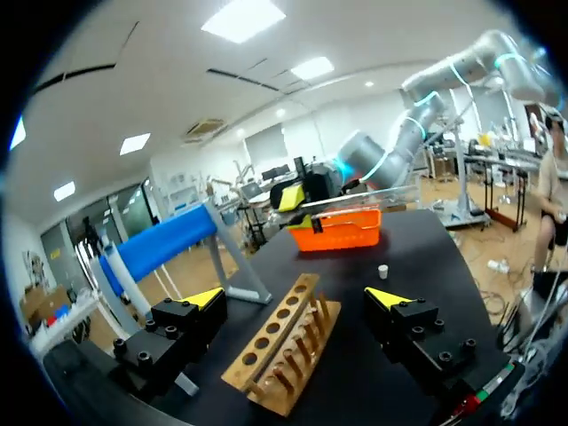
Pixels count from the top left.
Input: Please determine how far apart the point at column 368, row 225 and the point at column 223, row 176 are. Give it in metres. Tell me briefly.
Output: Somewhere around 5.61 metres.
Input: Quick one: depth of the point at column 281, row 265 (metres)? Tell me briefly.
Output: Roughly 0.58 metres.
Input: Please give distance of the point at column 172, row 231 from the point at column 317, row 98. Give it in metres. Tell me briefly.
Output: About 4.67 metres, straight-line.
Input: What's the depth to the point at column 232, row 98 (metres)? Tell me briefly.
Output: 2.73 metres, roughly.
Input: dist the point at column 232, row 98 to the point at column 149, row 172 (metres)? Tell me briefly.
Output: Roughly 2.96 metres in a straight line.
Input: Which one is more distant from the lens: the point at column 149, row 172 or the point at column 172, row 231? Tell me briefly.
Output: The point at column 149, row 172 is the more distant one.
